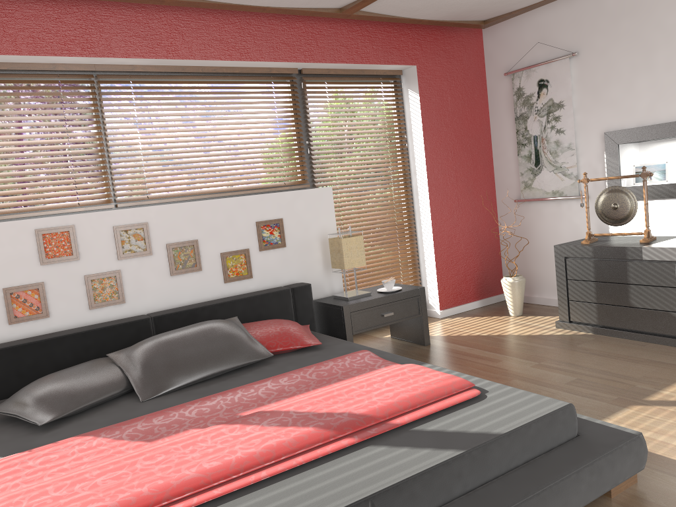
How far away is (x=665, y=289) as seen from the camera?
357 centimetres

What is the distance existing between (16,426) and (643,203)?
12.5 ft

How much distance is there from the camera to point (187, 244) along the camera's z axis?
3.66 m

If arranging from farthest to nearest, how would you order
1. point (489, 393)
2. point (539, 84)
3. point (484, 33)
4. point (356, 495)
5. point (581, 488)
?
point (484, 33) > point (539, 84) > point (489, 393) > point (581, 488) > point (356, 495)

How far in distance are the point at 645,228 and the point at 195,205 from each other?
314cm

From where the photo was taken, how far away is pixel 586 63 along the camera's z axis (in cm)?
437

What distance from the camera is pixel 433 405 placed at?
2.19m

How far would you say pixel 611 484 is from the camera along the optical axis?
1.99 meters

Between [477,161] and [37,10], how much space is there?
351 cm

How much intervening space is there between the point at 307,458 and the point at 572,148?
3619 millimetres

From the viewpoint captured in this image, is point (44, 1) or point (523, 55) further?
point (523, 55)

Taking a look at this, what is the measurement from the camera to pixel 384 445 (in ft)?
6.39

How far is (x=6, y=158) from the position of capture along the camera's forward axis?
3421 millimetres

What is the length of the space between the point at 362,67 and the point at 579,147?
1799 millimetres

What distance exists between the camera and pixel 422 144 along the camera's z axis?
484 cm

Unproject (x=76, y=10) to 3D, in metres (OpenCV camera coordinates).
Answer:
(-1.51, -1.41, 3.38)

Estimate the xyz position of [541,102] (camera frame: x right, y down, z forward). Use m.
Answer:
(1.64, -1.22, 4.73)

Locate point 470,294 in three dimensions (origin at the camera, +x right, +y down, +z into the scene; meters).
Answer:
(1.17, 0.36, 5.16)

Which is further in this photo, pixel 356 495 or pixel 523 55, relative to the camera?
pixel 523 55

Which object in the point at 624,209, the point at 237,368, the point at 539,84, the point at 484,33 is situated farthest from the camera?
the point at 484,33

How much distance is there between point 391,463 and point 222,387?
1.18 metres

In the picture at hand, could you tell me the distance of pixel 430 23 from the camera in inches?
178

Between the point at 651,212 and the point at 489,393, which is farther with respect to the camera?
the point at 651,212
